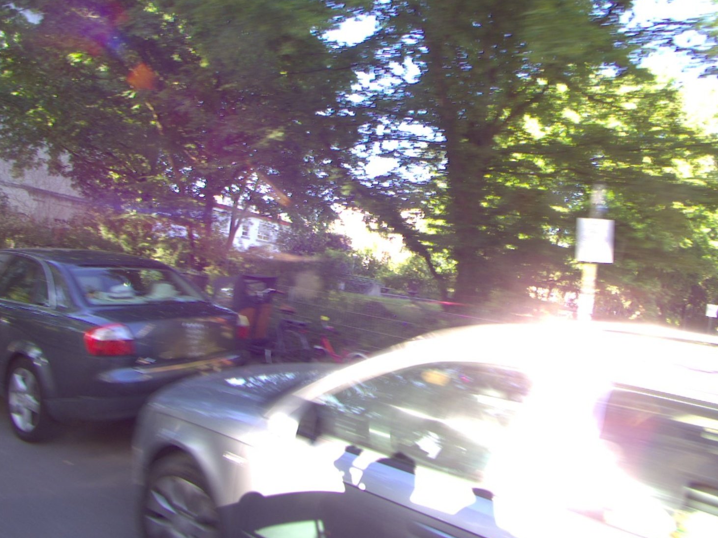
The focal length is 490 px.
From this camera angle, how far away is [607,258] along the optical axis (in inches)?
193

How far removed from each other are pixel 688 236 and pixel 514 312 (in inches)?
157

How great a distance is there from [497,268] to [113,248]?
10634 millimetres

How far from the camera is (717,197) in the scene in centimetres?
617

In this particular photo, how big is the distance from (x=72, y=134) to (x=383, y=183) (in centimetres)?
1008

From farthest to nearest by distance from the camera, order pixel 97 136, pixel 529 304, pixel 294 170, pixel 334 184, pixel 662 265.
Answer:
1. pixel 97 136
2. pixel 294 170
3. pixel 334 184
4. pixel 662 265
5. pixel 529 304

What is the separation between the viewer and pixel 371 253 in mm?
57739

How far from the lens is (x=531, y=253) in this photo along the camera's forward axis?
7.97m

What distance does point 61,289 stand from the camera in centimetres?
390

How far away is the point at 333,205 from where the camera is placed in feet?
44.8

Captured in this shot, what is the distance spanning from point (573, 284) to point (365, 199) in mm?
4045

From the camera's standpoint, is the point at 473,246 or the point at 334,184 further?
the point at 334,184

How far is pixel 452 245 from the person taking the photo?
25.5 feet

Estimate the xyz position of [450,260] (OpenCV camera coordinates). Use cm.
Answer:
(150, -13, 792)

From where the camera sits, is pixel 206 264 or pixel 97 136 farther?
pixel 97 136

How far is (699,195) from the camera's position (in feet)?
19.0

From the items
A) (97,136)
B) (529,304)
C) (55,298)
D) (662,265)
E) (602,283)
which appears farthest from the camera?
(97,136)

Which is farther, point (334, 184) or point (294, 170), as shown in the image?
point (294, 170)

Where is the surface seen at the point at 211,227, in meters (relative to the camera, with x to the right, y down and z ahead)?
(-4.11, -1.11, 13.71)

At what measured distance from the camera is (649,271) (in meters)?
7.29

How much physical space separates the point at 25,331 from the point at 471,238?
5.98 meters

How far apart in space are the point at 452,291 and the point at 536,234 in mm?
1590

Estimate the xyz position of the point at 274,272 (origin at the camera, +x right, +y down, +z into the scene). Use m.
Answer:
(-1.84, 0.08, 10.68)
